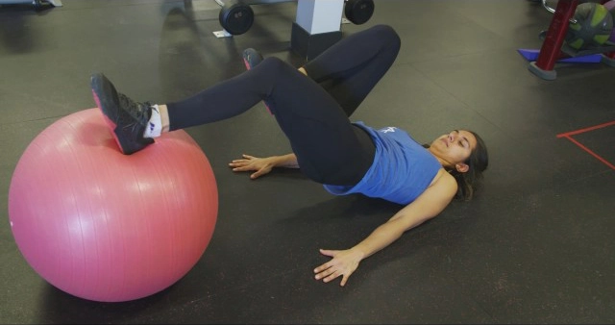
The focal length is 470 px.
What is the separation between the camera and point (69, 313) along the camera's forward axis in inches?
53.0

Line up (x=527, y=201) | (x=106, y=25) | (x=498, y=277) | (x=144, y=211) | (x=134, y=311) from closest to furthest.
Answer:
(x=144, y=211)
(x=134, y=311)
(x=498, y=277)
(x=527, y=201)
(x=106, y=25)

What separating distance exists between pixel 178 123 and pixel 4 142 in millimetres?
1164

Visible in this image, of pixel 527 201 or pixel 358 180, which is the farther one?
pixel 527 201

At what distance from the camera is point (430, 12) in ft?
13.1

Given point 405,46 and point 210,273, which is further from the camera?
point 405,46

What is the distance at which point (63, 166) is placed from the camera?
3.66 ft

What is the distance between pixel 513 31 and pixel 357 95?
105 inches

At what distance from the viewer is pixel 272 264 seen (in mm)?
1589

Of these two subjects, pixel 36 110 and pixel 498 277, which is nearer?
pixel 498 277

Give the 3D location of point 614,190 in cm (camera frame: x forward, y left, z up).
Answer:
(216, -140, -13)

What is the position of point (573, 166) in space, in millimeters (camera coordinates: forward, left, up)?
(2287, -1284, -21)

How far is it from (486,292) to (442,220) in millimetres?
352

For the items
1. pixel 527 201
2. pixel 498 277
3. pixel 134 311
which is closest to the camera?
pixel 134 311

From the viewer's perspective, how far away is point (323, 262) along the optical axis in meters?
1.62

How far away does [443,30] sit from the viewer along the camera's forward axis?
12.0 ft

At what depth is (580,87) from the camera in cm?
306

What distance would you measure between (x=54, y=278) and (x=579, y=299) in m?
1.64

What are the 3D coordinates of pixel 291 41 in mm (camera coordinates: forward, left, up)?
(3090, 103, 787)

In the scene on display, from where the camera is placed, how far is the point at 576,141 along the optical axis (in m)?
2.48

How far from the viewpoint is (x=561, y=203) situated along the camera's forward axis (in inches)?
80.4

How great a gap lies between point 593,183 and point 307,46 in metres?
1.73

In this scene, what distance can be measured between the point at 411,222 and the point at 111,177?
99 centimetres
